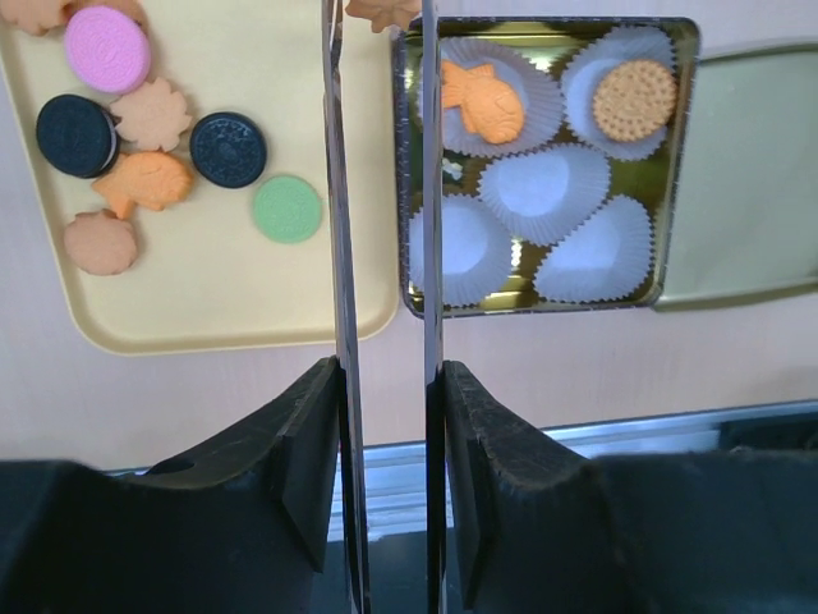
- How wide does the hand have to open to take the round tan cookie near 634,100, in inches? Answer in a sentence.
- The round tan cookie near 634,100 is approximately 1.8 in in width.
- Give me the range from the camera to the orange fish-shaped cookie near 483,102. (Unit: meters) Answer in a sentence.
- The camera is separated from the orange fish-shaped cookie near 483,102 by 0.304 m.
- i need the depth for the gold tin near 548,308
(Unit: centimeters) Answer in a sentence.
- Seen from the camera, the gold tin near 548,308 lies at a depth of 33.5 cm.
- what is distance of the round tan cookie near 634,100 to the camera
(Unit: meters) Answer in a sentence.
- The camera is separated from the round tan cookie near 634,100 by 0.305 m.
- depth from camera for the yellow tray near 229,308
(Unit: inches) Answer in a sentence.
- The yellow tray near 229,308 is at a depth of 13.8 in.
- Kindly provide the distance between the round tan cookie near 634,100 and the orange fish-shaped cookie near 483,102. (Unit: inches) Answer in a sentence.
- The vector from the round tan cookie near 634,100 to the orange fish-shaped cookie near 483,102 has a length of 3.7 in.
